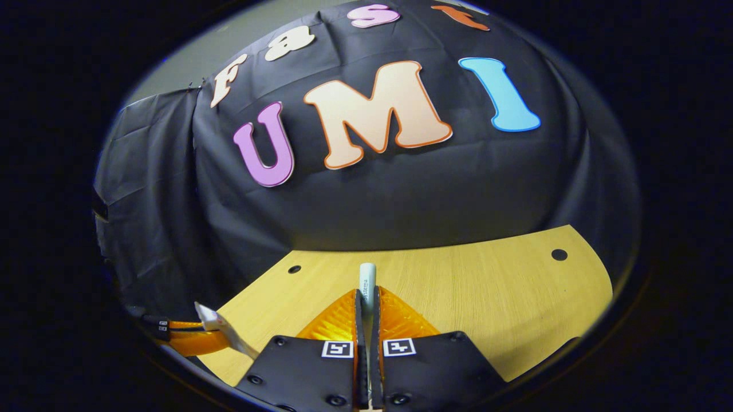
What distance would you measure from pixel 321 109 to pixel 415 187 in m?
0.394

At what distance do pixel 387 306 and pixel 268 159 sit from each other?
1.998ft

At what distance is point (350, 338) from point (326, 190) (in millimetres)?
541

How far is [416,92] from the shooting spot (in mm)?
392

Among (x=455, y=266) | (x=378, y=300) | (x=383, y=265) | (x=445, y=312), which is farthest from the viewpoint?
(x=383, y=265)

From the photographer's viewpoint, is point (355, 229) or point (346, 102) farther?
point (355, 229)

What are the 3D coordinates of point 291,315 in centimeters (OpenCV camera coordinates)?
(-20.3, 31.7, 38.6)

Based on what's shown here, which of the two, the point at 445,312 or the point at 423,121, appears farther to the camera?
the point at 423,121

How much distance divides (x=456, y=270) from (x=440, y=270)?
4.5 cm

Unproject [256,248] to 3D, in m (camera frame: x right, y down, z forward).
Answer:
(-0.449, 0.174, 0.630)

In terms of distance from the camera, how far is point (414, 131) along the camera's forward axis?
0.438 m

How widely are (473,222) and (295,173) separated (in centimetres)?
58.6

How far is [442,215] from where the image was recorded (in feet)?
1.636

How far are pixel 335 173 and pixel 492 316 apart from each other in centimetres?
58.4

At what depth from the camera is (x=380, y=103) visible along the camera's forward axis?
43.4 cm

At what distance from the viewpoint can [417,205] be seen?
51.3cm

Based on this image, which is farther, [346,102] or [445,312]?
[346,102]

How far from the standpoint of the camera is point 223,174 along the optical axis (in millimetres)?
570

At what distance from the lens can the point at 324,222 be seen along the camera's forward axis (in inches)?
24.55

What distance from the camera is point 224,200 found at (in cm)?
60.2

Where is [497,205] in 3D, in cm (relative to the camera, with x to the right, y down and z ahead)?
(37.0, -1.6, 42.9)

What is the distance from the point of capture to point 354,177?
1.779 feet

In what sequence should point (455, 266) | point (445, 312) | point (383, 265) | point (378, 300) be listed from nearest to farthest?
point (378, 300), point (445, 312), point (455, 266), point (383, 265)
